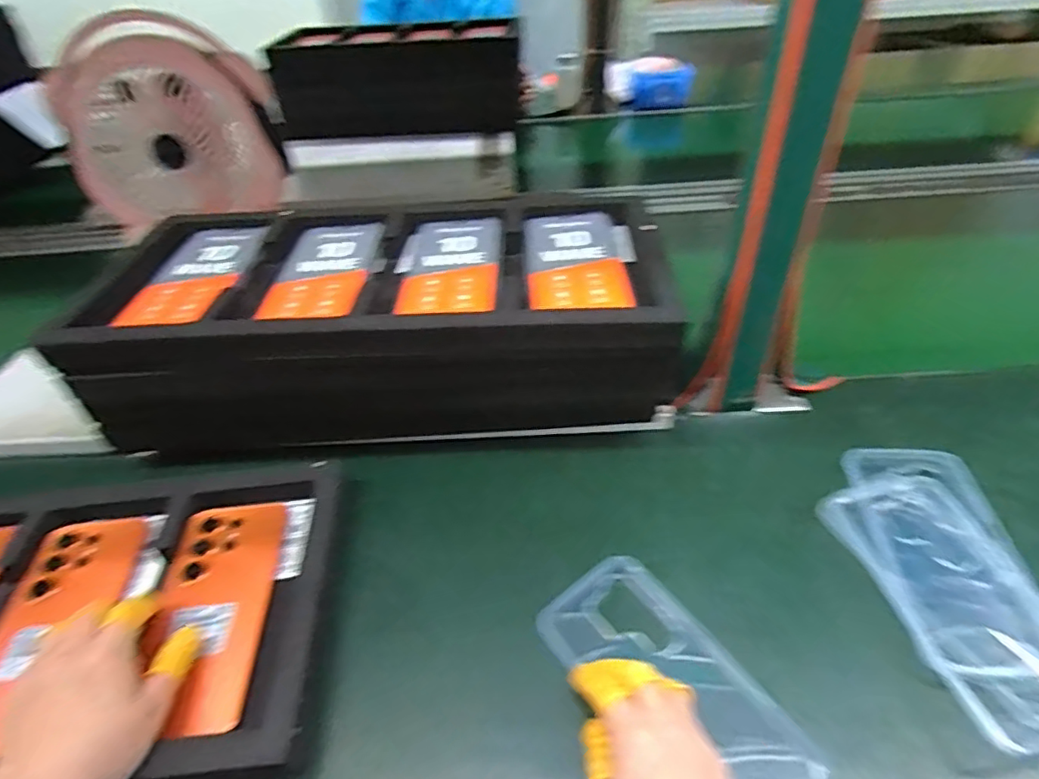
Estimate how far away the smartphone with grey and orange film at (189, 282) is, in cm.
52.9
